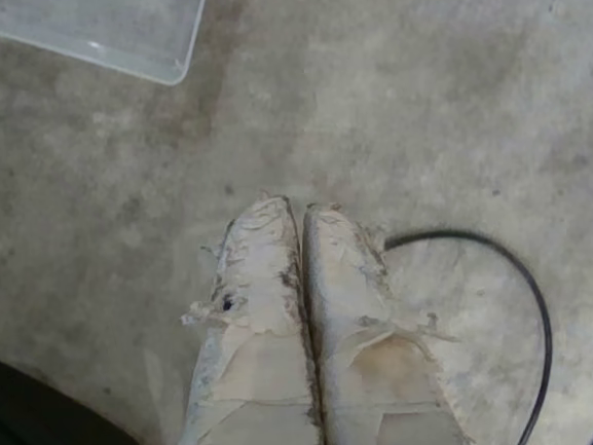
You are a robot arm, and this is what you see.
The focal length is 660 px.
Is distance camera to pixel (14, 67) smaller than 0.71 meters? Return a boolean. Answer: true
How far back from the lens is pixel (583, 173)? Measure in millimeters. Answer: 555
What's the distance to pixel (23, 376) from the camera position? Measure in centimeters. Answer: 55.0
